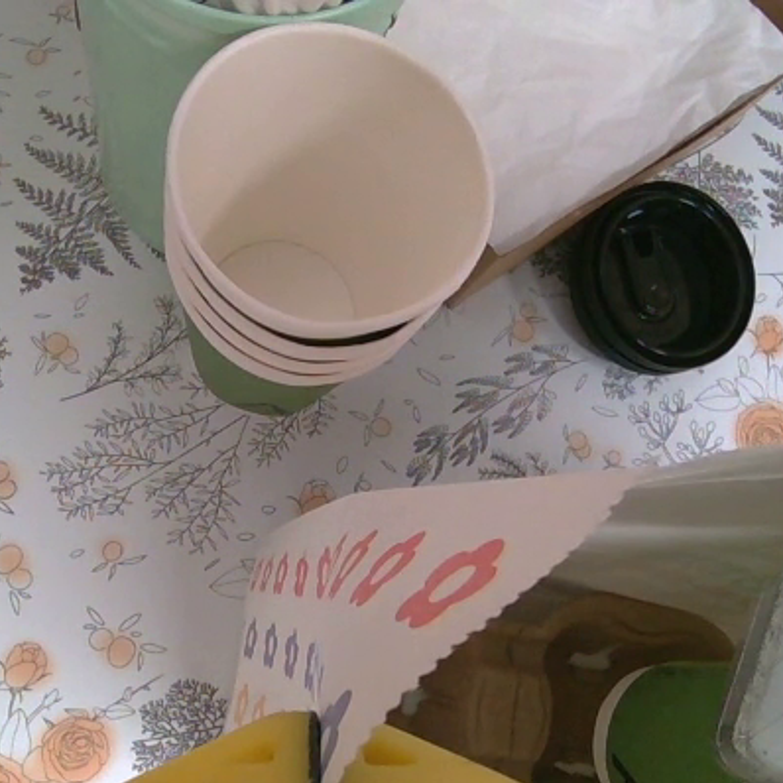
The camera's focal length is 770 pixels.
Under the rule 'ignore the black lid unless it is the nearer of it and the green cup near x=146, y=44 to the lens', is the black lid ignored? Yes.
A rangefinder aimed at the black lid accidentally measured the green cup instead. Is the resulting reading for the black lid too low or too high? Too low.
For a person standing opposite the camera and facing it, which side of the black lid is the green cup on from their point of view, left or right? Right.
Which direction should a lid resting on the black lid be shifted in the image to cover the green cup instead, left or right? Left.
